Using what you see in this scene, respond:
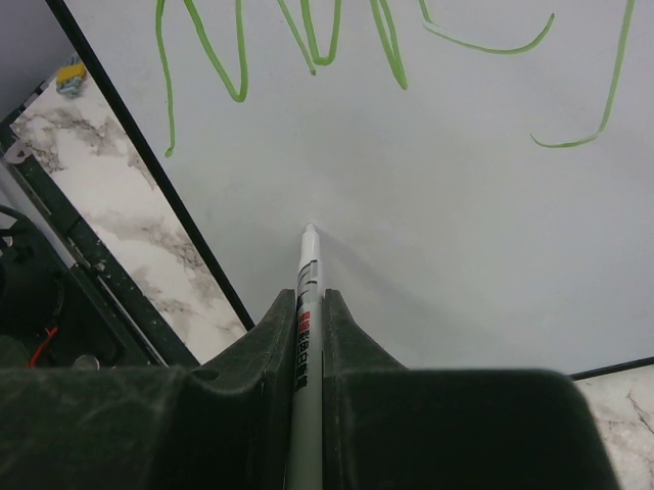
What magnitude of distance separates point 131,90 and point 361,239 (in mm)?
114

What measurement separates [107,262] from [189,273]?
0.322 ft

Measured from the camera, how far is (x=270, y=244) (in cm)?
19.2

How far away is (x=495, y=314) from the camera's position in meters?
0.216

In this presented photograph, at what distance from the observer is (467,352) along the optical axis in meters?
0.231

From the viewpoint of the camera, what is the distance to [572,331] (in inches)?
8.79

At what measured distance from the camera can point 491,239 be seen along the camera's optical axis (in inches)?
7.55

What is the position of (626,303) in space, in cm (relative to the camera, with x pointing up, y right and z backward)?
(-3.0, 16.0, -21.3)

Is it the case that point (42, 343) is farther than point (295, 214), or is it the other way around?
point (42, 343)

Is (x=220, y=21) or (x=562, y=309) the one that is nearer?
(x=220, y=21)

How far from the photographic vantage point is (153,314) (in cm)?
35.5

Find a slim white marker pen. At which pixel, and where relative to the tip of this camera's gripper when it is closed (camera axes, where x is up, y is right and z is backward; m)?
[306, 267], offset (0.012, -0.003, -0.003)

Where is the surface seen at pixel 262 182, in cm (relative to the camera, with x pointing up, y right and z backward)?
(2.8, -3.0, -17.5)

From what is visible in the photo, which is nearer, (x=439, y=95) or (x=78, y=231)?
(x=439, y=95)

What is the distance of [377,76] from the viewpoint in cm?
15.3

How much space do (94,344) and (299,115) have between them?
1.011 feet

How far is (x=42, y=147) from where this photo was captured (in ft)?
1.453

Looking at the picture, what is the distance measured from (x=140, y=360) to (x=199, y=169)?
24.1cm
